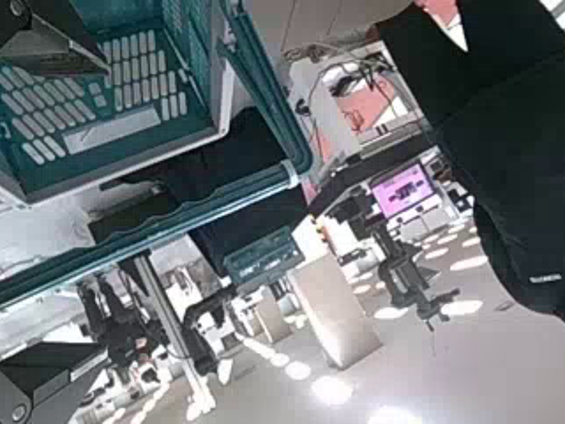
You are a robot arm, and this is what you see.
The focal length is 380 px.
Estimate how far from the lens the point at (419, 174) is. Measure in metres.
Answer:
2.018 m.
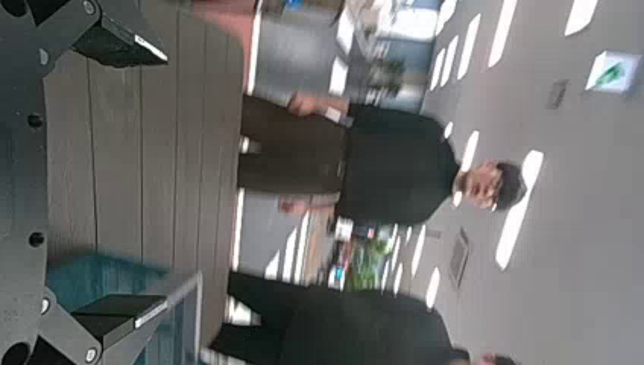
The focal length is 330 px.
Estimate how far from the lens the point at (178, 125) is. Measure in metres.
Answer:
0.563 m.
